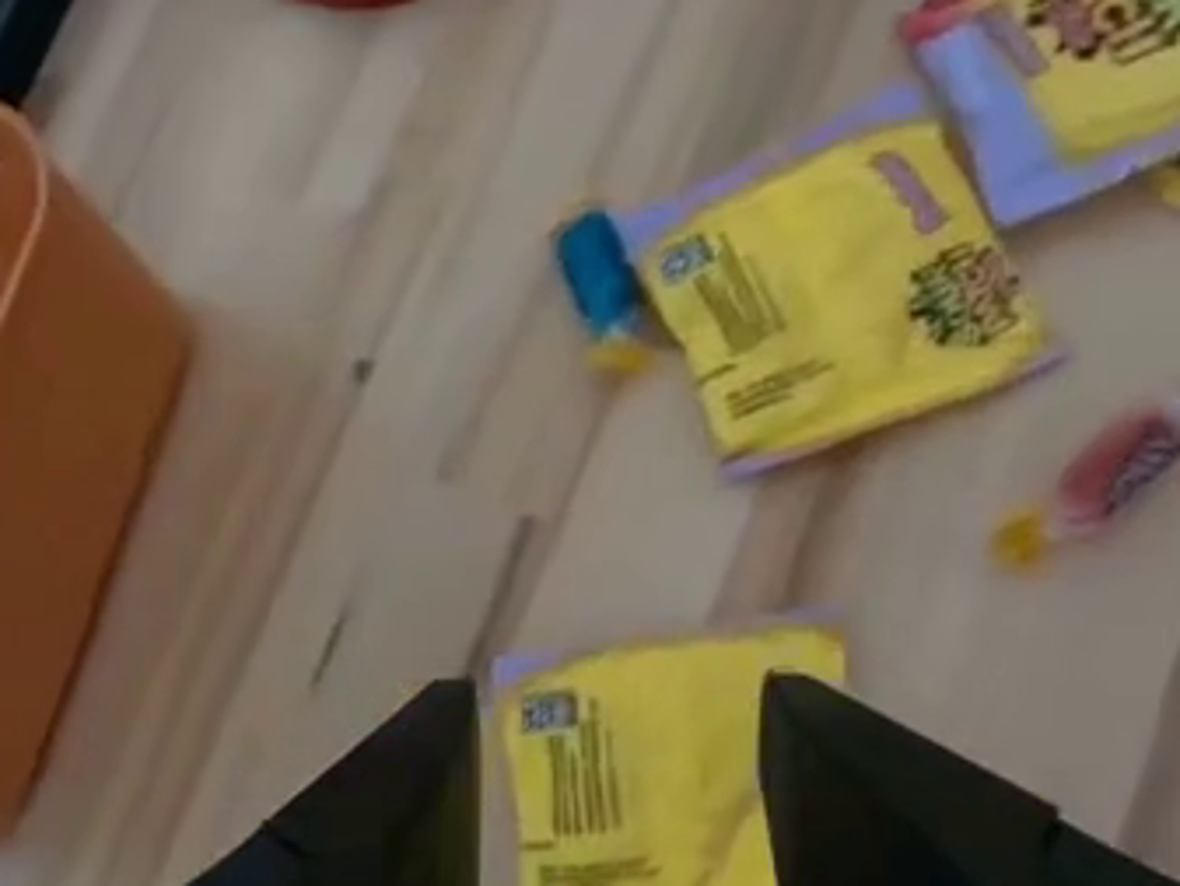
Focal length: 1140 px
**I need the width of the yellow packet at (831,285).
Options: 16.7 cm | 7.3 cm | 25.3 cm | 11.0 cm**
7.3 cm

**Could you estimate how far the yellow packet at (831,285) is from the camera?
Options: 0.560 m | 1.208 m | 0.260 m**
0.260 m

